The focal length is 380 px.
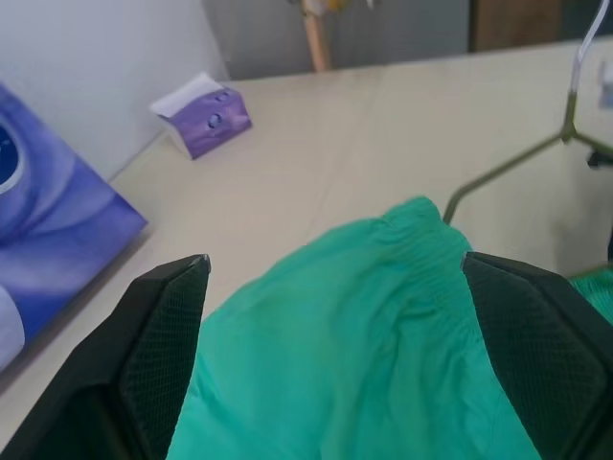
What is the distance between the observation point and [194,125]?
1.888 ft

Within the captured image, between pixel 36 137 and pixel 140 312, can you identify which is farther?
pixel 36 137

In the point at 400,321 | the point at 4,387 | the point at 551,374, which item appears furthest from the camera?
the point at 4,387

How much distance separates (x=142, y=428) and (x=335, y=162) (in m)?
0.45

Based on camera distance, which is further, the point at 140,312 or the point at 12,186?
the point at 12,186

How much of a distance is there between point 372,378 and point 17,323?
32.3 centimetres

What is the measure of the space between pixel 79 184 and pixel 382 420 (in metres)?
0.38

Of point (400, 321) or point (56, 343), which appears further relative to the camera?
point (56, 343)

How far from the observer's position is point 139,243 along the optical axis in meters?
0.46

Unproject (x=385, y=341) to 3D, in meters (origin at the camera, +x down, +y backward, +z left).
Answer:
(0.072, -0.246, -0.051)

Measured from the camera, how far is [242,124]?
2.022 feet

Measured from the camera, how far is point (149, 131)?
675mm

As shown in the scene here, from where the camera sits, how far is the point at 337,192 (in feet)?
1.45

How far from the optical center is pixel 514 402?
8.0 centimetres

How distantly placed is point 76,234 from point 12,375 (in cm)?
14.6

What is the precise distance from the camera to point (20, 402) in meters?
0.34

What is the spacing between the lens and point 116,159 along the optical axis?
61.6 centimetres

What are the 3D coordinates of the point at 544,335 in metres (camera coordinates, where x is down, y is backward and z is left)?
(0.019, -0.069, -0.044)

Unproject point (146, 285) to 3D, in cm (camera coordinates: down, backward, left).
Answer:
(1.1, -7.7, 3.3)

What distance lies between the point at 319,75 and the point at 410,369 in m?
0.63

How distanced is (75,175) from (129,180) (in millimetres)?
194

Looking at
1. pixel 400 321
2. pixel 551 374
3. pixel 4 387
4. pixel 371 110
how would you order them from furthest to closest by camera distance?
1. pixel 371 110
2. pixel 4 387
3. pixel 400 321
4. pixel 551 374

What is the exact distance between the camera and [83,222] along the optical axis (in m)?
0.39
